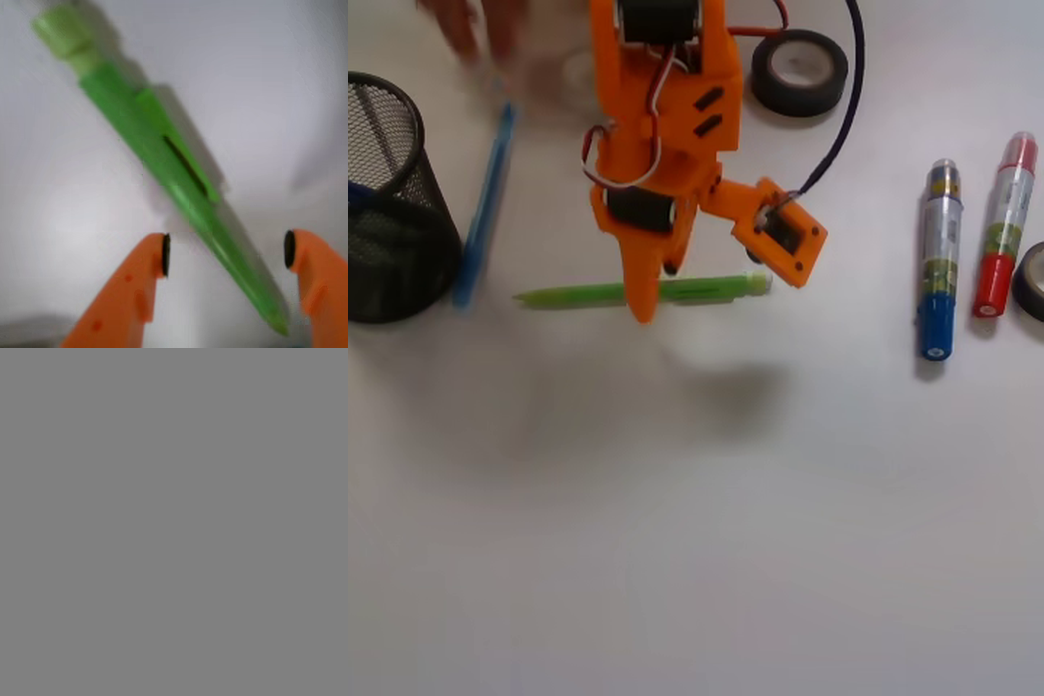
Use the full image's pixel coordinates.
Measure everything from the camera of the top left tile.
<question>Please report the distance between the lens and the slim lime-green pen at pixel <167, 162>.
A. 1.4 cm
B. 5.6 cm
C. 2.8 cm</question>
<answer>B</answer>
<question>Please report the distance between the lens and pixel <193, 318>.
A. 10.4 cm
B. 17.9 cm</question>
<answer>A</answer>
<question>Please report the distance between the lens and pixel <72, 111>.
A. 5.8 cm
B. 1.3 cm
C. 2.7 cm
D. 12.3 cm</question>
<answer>A</answer>
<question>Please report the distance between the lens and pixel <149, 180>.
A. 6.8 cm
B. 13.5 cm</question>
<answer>A</answer>
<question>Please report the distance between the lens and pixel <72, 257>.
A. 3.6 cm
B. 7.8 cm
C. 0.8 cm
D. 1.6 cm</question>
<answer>B</answer>
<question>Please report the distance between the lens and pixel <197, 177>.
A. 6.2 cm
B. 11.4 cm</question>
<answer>A</answer>
